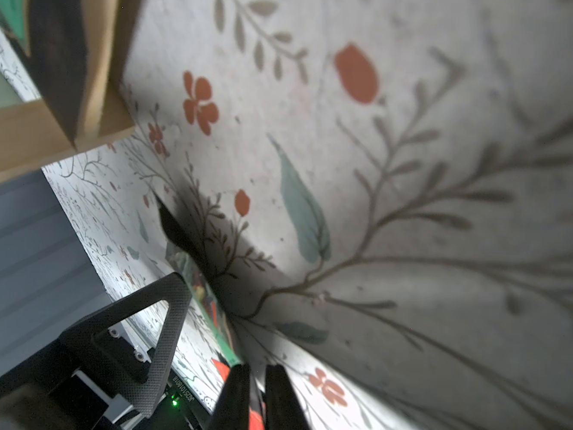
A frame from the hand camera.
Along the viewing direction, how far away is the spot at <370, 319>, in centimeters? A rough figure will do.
approximately 7 cm
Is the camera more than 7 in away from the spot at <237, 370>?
no
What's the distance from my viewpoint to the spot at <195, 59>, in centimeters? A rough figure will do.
approximately 7 cm
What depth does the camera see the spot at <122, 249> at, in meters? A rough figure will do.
approximately 0.24 m
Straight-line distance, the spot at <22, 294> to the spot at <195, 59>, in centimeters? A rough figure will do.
approximately 57 cm
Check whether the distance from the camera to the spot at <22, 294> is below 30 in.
yes
